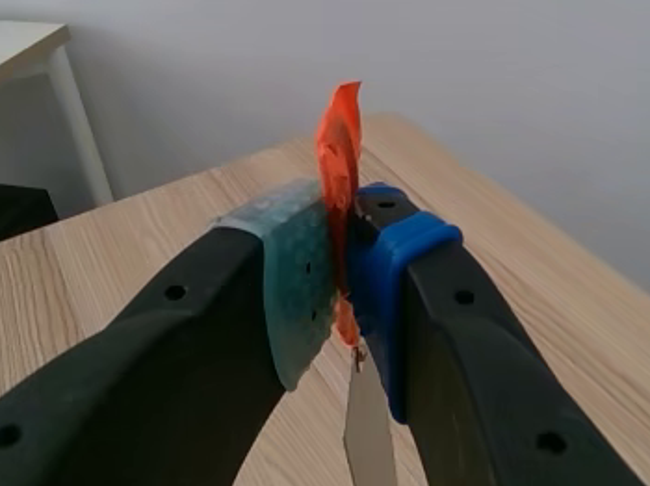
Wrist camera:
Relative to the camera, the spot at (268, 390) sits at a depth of 4.4 inches.
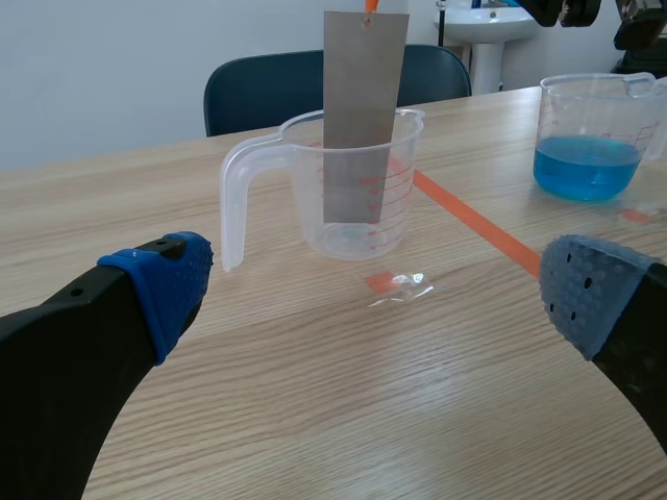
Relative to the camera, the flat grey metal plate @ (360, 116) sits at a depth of 9.6 inches.
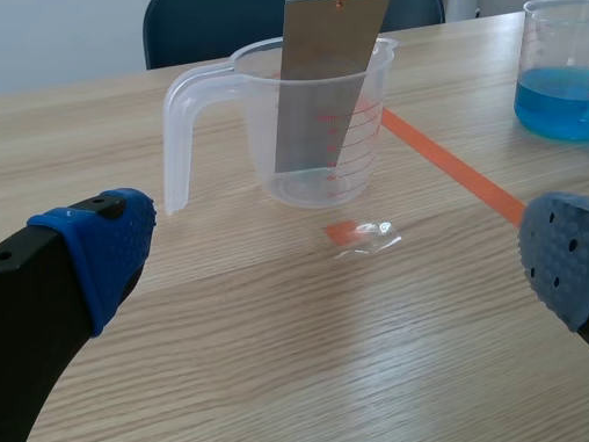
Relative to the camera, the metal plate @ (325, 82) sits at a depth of 8.7 inches.
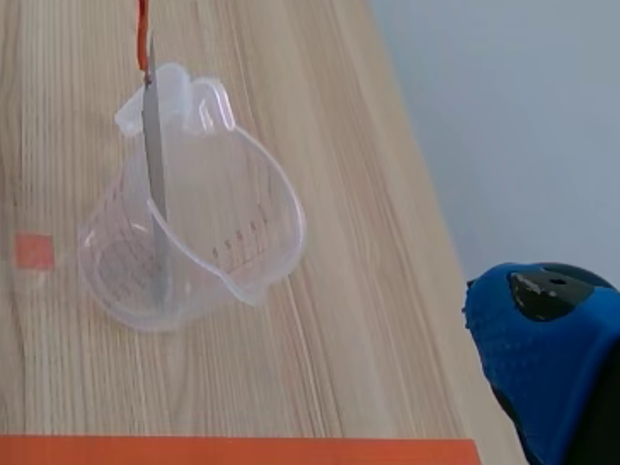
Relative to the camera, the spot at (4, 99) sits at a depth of 14.1 inches.
